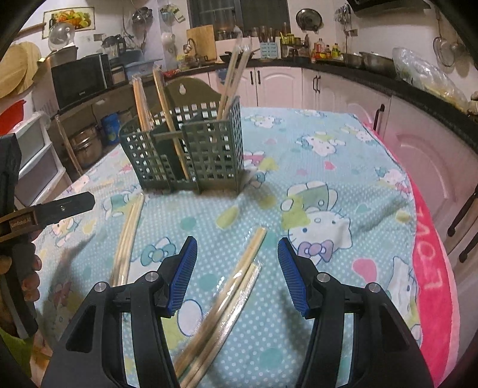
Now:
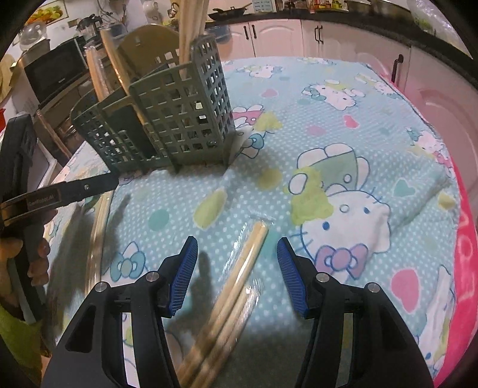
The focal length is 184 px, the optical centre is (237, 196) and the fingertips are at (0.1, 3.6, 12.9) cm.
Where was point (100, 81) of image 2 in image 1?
[144, 111]
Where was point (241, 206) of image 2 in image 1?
[248, 218]
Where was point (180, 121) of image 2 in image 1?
[212, 157]
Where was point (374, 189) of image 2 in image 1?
[340, 210]
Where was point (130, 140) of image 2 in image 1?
[168, 163]
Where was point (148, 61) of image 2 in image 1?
[186, 105]
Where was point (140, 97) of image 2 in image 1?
[187, 135]
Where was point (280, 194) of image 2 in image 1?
[275, 211]
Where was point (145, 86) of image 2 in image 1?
[193, 128]
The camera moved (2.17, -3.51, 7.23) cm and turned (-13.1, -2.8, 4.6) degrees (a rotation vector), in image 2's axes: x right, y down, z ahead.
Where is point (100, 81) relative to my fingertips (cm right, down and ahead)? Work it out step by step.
Match in image 1: (144, 111)
Lens distortion: too large to triangulate
Depth ≈ 15.4 cm
Right of the camera ≈ -18.2 cm
Down from the camera ≈ -15.3 cm
From the fingertips = (right, down, depth) − fingertips = (-18.2, -15.3, 15.4) − (0.1, 3.6, 12.9) = (-18.3, -18.9, 2.5) cm
Is that point where the fingertips would close? no
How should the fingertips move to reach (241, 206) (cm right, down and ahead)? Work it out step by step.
Match in image 1: (248, 218)
Lens distortion: small
With the camera's turn undone = (248, 218) rotated by (13.1, 2.8, -4.6) degrees = (257, 174)
Disparity in y = 174 − 206 = -32 px
Pixels from centre = 174 − 196 = -22 px
Depth = (focal length × move down − pixels from centre × move ahead) / disparity = (184 × (-3.51) − (-22) × 7.23) / (-32) = (-645.84 − (-159.06)) / (-32) = -486.78 / (-32) = 15.2 cm
Right of the camera = (x − centre x) × depth / focal length = (241 − 237) × 15.2 / 184 = 0.3 cm
Down from the camera = (y − centre y) × depth / focal length = (206 − 196) × 15.2 / 184 = 0.8 cm
From the fingertips = (right, down, depth) − fingertips = (0.3, 0.8, 15.2) − (0.1, 3.6, 12.9) = (0.2, -2.8, 2.3) cm
Is that point where the fingertips would close? no
